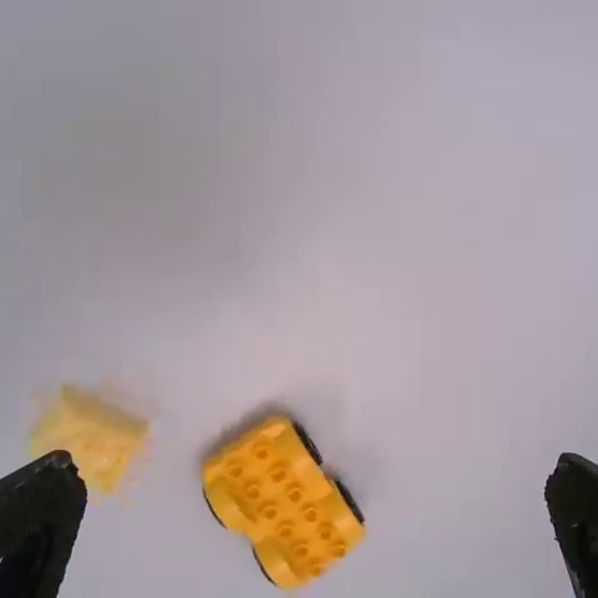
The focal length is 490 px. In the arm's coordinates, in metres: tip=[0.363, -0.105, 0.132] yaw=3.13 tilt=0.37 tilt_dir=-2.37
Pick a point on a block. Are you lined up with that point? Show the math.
Block: at (268, 488)
Where the gripper would land: (228, 311)
Error right in the image ≈ 0.015 m
Error up in the image ≈ -0.091 m
Image right, in the arm's axes = (cos(yaw), sin(yaw)) = (cos(3.13), sin(3.13)) = (-1.000, 0.012)
Image up, in the arm's axes = (-sin(yaw), cos(yaw)) = (-0.012, -1.000)
Move = error right × image right + error up × image up = 0.015 × (-1.000, 0.012) + (-0.091) × (-0.012, -1.000) = (-0.014, 0.091) m
New position = tip + move = (0.363, -0.105) + (-0.014, 0.091) = (0.349, -0.014) m
Length of the move = √((-0.014)² + 0.091²) = 0.092 m
Lined up (within 0.02 m)? 0.092 ≥ 0.02, so no
